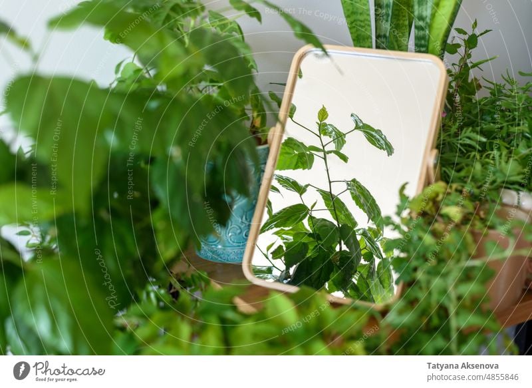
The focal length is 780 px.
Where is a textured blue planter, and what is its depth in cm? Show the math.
Location: (236, 222)
Edge pixels: (217, 261), (268, 148)
Size in pixels = √((268 − 217)² + (261 − 148)²) = 124 px
Actual size ≈ 20.1 cm
Depth = focal length × actual size ÷ size in pixels = 780 × 20.1 ÷ 124 = 126.4 cm
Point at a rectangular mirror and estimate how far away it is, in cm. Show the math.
Location: (343, 170)
Edge pixels: (295, 289), (387, 52)
Size in pixels = √((387 − 295)² + (289 − 52)²) = 254 px
Actual size ≈ 41.7 cm
Depth = focal length × actual size ÷ size in pixels = 780 × 41.7 ÷ 254 = 128.1 cm
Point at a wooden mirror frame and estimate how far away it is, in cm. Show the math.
Location: (278, 140)
Edge pixels: (252, 282), (409, 52)
Size in pixels = √((409 − 252)² + (282 − 52)²) = 278 px
Actual size ≈ 45.2 cm
Depth = focal length × actual size ÷ size in pixels = 780 × 45.2 ÷ 278 = 126.8 cm
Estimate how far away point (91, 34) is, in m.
1.25
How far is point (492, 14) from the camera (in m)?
1.52
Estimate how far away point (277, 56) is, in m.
1.37
